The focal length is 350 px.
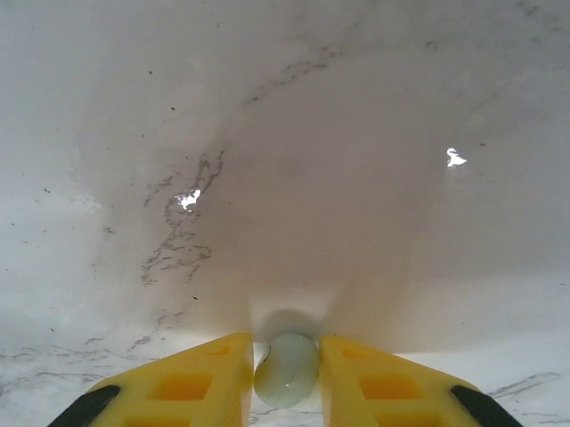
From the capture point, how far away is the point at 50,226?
0.267 feet

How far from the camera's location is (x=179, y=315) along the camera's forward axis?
0.310ft

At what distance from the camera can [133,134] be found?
66mm

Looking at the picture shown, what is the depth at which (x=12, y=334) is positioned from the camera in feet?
0.357

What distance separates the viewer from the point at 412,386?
6.7 cm

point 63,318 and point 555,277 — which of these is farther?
point 63,318

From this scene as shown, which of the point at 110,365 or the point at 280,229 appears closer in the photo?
the point at 280,229

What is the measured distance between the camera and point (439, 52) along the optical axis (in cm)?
5.3

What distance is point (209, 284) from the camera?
86 millimetres

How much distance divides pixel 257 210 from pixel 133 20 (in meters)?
0.039

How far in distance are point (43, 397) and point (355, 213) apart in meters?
0.139

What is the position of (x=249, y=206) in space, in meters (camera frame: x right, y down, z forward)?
(-0.007, -0.002, 0.072)

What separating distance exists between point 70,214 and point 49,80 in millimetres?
30

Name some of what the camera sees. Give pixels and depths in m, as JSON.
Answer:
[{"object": "mint earbud", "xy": [285, 372], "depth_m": 0.087}]

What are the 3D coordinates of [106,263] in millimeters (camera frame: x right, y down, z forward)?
(-44, 12, 87)

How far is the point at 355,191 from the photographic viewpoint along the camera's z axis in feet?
0.223

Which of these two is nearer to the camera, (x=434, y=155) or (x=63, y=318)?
(x=434, y=155)
